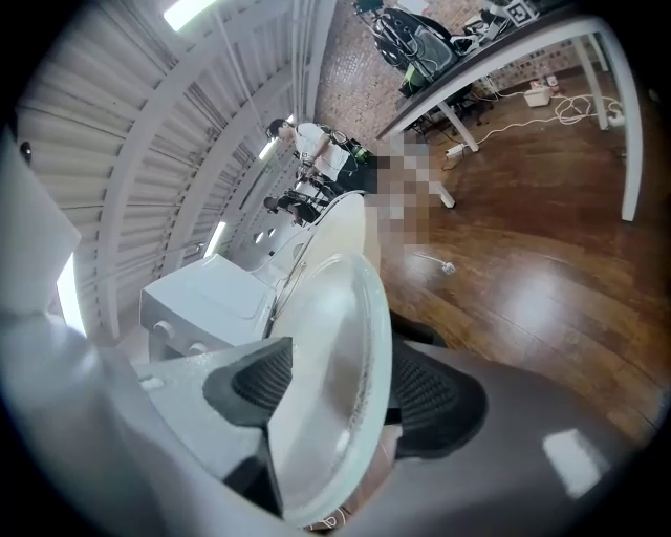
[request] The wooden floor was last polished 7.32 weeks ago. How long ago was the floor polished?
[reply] The floor was last polished 7.32 weeks ago.
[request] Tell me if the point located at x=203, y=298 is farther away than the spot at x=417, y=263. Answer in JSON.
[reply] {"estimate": false}
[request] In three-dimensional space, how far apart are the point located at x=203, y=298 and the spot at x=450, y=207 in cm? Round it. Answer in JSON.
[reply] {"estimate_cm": 135}
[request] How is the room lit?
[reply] Brightly, by overhead strip lights
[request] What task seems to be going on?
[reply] A gripper seems to be picking up or placing a pale oval dish.
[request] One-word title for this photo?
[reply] Gripping
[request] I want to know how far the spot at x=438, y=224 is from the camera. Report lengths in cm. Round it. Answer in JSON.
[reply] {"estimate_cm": 102}
